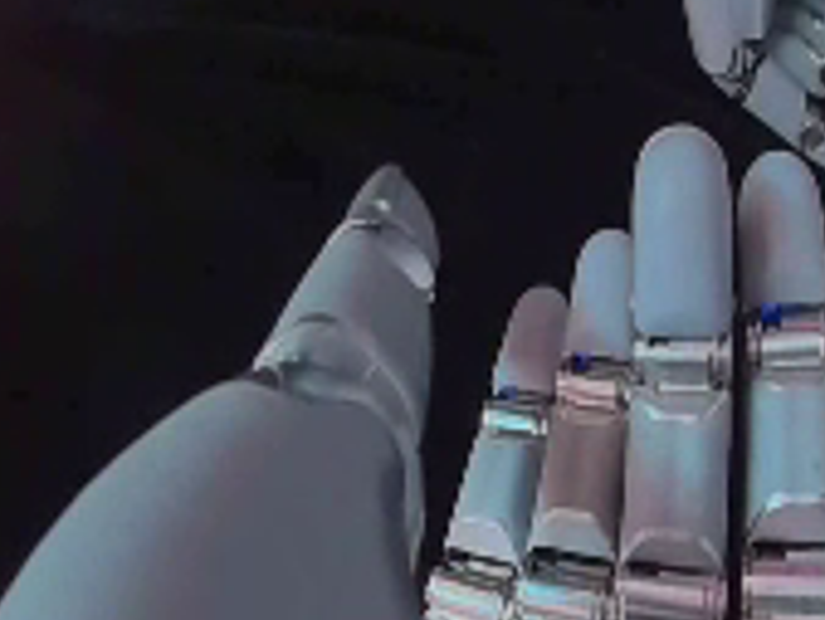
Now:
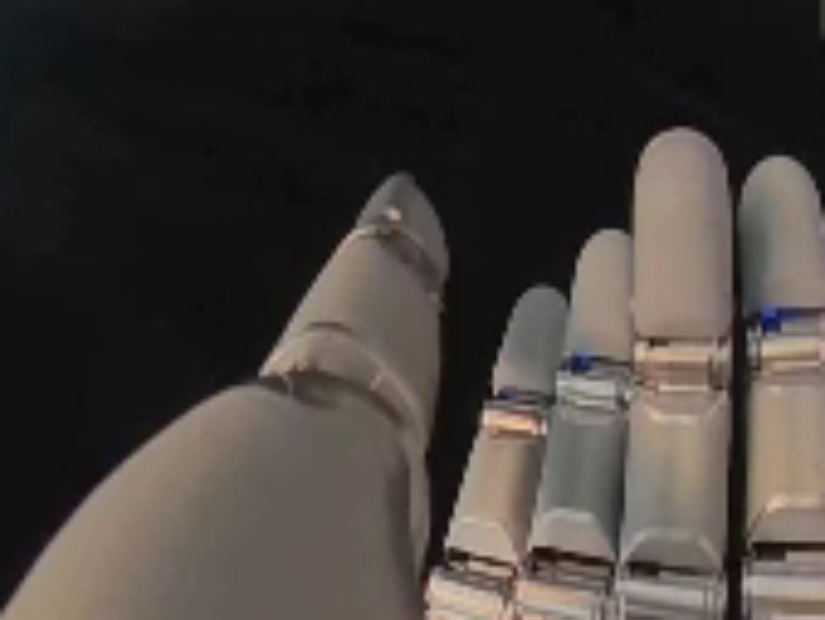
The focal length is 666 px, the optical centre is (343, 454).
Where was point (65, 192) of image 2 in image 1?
[74, 164]
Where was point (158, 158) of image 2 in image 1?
[167, 131]
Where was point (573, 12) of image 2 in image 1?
out of view
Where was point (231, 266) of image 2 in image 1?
[239, 239]
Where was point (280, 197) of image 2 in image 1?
[288, 172]
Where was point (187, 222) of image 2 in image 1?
[196, 194]
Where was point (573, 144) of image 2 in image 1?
[577, 126]
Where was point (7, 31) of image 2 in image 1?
[16, 3]
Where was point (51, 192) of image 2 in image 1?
[60, 163]
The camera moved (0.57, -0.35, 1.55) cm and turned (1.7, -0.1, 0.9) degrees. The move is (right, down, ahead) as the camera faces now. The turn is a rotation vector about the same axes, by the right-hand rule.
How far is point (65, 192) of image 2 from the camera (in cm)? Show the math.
In image 1: (74, 164)
Lens distortion: too large to triangulate
Estimated depth ≈ 87.1 cm
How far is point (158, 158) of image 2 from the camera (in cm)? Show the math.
In image 1: (167, 131)
Lens distortion: too large to triangulate
Estimated depth ≈ 86.2 cm
